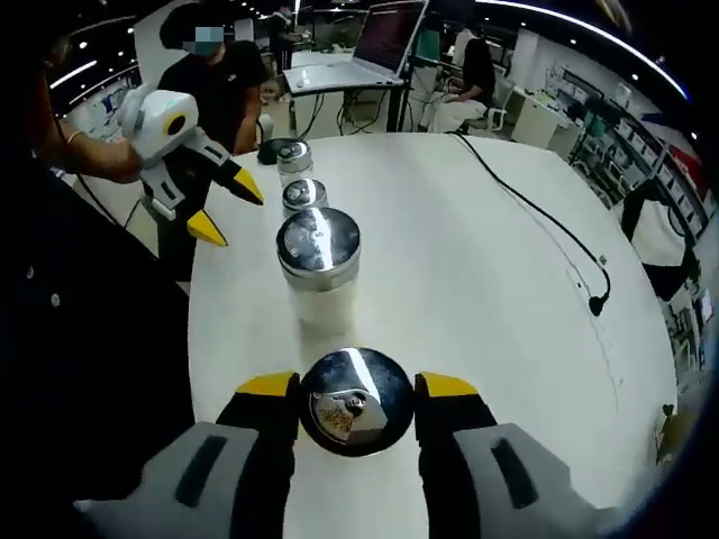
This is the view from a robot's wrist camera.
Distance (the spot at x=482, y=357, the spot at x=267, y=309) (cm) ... 24.1
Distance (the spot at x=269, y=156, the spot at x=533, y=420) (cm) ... 57.9
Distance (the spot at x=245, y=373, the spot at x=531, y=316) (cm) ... 35.0
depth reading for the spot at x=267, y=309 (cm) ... 24.3
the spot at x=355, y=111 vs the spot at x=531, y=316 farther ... spot at x=355, y=111
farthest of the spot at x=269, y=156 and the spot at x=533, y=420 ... spot at x=269, y=156
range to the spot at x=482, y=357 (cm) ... 22.0
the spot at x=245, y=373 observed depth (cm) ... 20.2
